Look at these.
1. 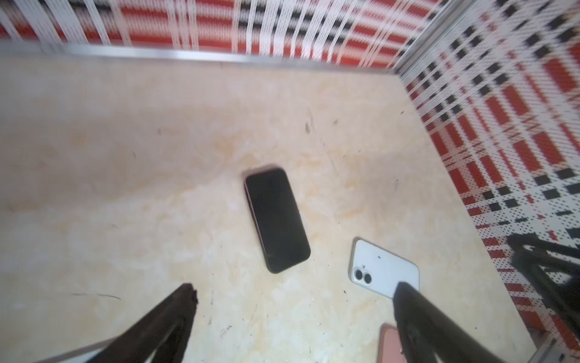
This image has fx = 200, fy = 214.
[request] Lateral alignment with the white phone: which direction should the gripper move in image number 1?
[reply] right
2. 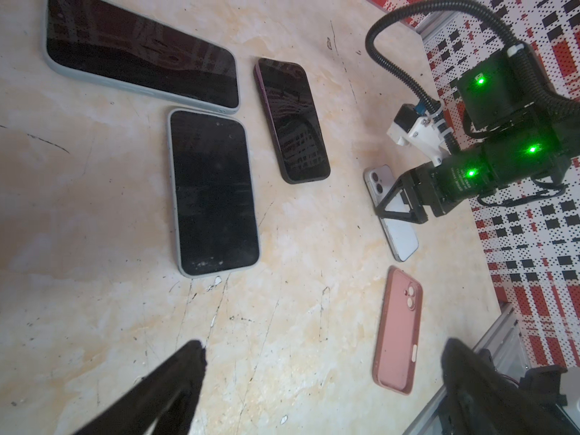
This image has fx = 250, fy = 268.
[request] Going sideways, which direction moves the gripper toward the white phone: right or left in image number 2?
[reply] right
